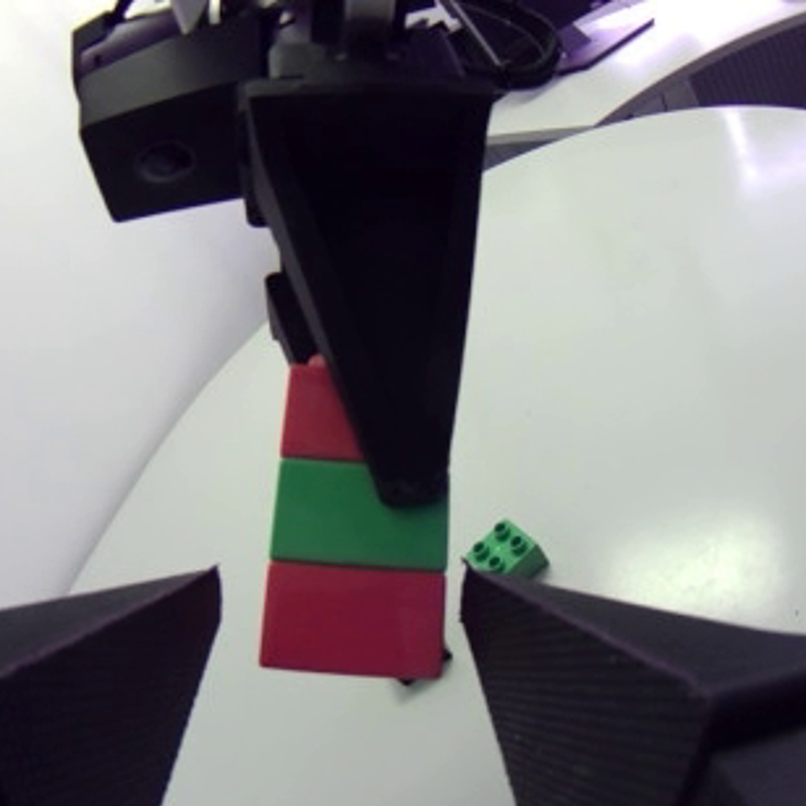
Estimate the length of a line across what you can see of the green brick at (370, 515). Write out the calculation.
Actual size ≈ 3.0 cm
Edges: (276, 509), (446, 520)
Size in the image = √((446 - 276)² + (520 - 509)²) = 170 px
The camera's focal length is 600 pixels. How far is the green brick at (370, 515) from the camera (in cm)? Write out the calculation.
Depth = focal length × actual size / size in the image = 600 × 3.0 / 170 = 10.6 cm
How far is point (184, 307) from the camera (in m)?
0.92
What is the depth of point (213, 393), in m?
0.82
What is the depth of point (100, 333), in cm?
79.1
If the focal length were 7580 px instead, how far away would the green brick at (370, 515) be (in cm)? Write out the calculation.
Depth = focal length × actual size / size in the image = 7580 × 3.0 / 170 = 133.8 cm
